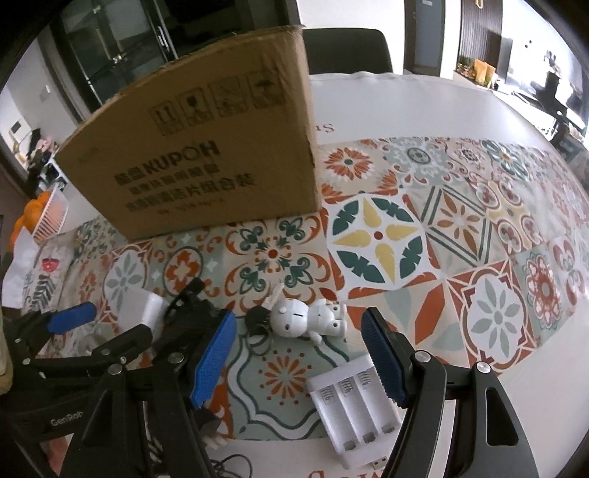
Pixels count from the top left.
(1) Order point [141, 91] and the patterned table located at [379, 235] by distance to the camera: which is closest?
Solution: I'd say point [141, 91].
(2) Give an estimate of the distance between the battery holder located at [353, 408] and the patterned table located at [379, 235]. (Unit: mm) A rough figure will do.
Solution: About 139 millimeters.
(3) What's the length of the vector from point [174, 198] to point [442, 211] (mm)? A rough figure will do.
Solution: Just about 246 millimeters.
